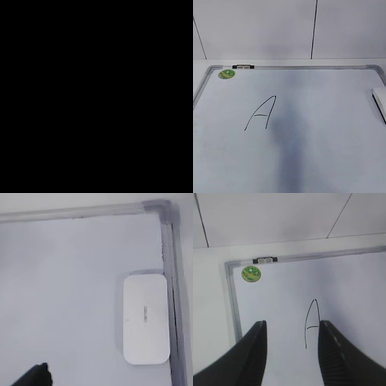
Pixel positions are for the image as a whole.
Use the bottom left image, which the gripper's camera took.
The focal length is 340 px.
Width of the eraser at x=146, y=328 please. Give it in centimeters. 6.3 cm
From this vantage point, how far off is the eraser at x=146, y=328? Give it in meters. Close to 0.472 m.
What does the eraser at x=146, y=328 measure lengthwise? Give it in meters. 0.133 m or so.
